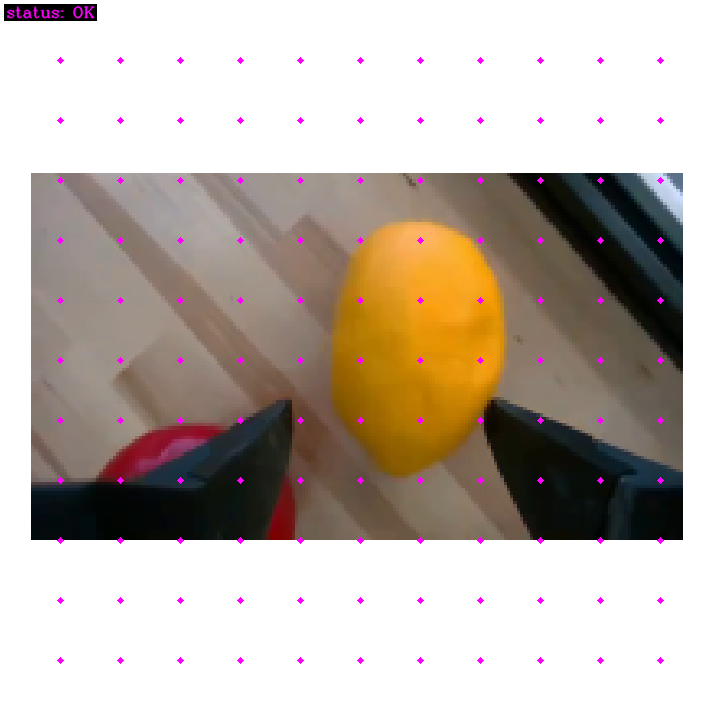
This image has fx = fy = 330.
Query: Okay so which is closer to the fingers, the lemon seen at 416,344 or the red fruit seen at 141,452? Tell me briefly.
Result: The lemon is closer.
